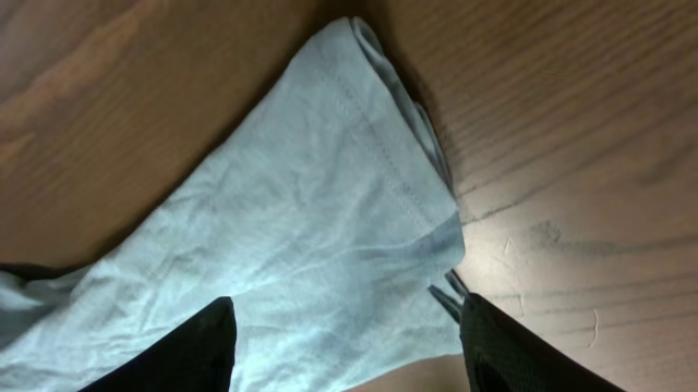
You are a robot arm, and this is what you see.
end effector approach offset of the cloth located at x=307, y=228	10.5 centimeters
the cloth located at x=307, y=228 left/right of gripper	left
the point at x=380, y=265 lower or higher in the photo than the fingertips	higher
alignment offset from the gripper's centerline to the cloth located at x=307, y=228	left: 2.3 centimeters, down: 3.1 centimeters
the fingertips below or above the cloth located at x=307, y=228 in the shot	below
